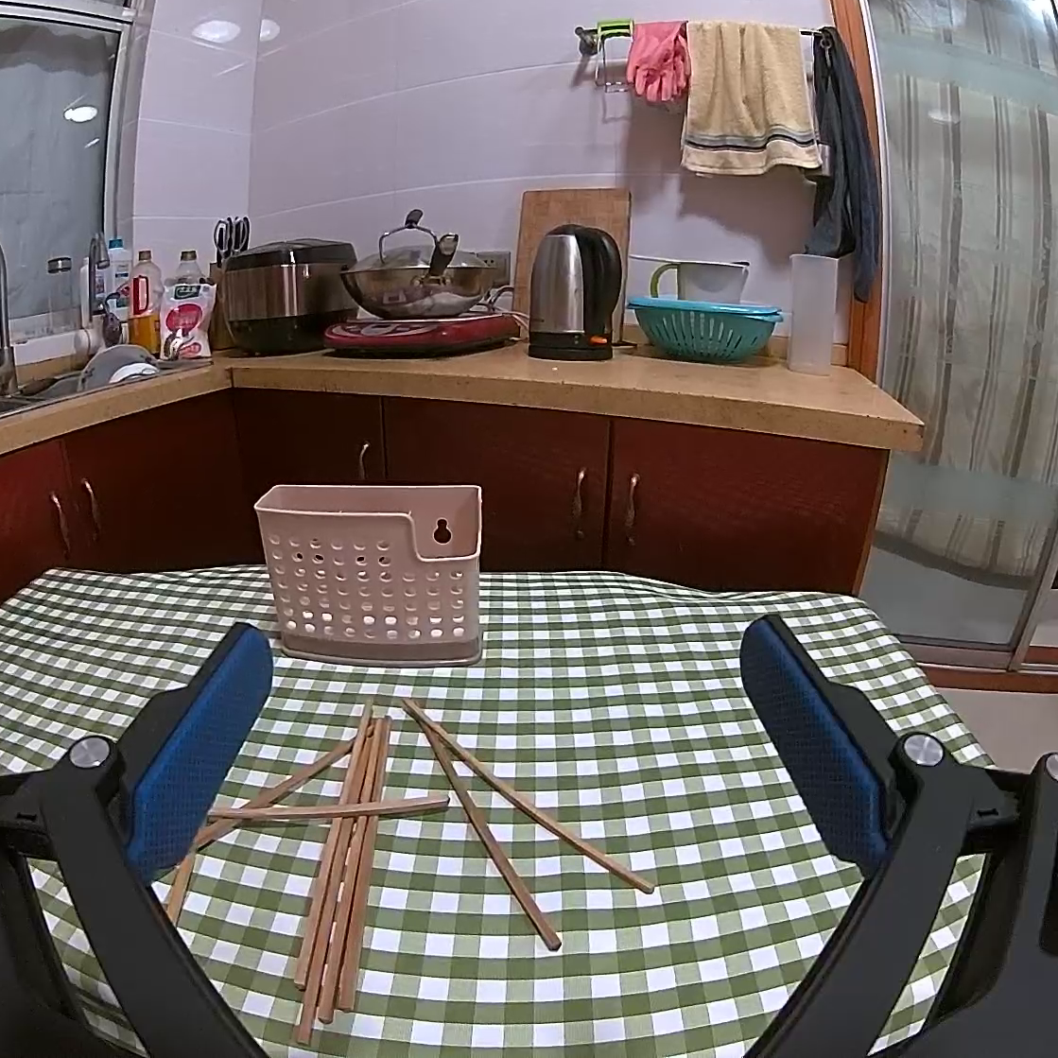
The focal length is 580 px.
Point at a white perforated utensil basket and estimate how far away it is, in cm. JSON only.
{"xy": [370, 569], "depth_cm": 45.3}
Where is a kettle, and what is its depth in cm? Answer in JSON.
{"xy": [575, 274], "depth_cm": 92.6}
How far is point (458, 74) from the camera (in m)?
1.233
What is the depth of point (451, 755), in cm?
38.0
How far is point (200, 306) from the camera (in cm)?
118.8
